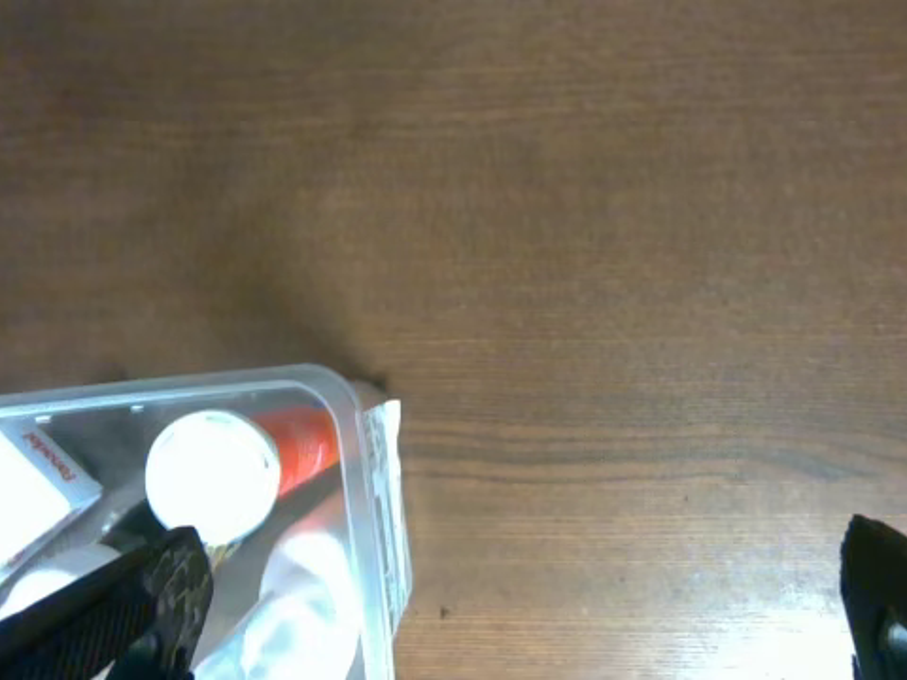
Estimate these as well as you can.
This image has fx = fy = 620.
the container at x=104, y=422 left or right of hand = Left.
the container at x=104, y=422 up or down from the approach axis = Down.
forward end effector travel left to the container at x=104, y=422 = 19 centimetres.
